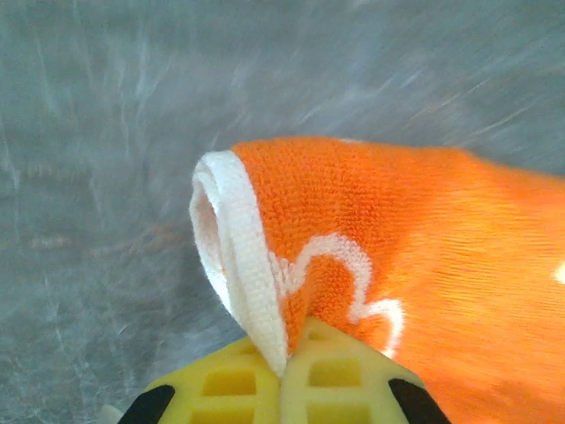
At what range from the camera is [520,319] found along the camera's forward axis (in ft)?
0.42

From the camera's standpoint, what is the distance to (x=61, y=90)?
0.13m

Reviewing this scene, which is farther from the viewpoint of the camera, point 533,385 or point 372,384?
point 533,385

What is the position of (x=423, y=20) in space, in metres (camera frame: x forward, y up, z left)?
(0.137, 0.077, -0.058)

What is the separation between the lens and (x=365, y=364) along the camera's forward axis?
6.6 centimetres

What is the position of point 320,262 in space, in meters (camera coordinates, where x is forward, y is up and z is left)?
(0.092, -0.013, -0.011)

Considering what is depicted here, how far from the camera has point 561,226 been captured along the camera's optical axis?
120 millimetres

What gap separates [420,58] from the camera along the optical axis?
13.9cm

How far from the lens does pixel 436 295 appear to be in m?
0.12

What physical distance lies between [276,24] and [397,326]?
0.12 metres

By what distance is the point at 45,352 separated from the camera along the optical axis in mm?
138

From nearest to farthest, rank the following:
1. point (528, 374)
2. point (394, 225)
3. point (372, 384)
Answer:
point (372, 384) < point (394, 225) < point (528, 374)

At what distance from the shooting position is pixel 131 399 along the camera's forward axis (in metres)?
0.14

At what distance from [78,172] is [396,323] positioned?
0.425 ft

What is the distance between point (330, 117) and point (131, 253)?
9.6cm

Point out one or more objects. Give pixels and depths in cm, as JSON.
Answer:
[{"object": "towel", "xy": [416, 238], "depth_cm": 11.4}]

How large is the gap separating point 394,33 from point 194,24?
0.08m

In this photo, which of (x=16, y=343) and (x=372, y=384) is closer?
(x=372, y=384)
